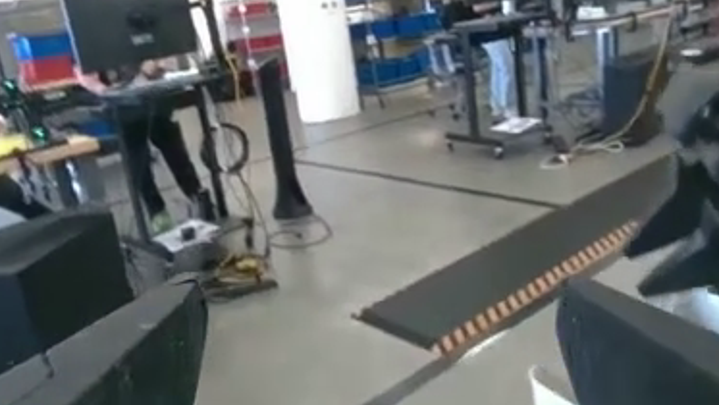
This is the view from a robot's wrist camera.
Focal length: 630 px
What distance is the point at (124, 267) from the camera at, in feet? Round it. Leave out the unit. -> 8
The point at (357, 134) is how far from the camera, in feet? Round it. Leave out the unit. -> 18
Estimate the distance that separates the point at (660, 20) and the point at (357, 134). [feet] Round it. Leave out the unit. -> 8
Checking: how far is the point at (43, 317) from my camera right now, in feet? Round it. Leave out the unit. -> 6
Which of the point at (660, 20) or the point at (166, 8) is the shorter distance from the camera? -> point at (166, 8)
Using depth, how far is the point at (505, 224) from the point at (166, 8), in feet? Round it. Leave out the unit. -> 7
